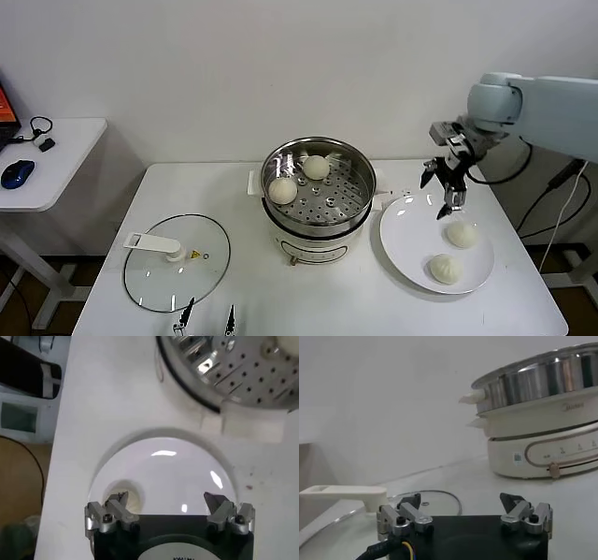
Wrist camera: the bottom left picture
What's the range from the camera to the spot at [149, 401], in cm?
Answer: Roughly 44.3 centimeters from the viewpoint.
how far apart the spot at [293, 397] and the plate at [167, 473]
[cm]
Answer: Roughly 26.2 centimeters in a straight line.
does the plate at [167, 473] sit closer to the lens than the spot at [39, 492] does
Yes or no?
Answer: yes
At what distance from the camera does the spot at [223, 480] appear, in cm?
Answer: It's 41.7 centimeters away.
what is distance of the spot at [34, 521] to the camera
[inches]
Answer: It's about 42.8 inches away.
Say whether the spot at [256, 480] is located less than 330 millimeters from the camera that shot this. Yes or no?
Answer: no
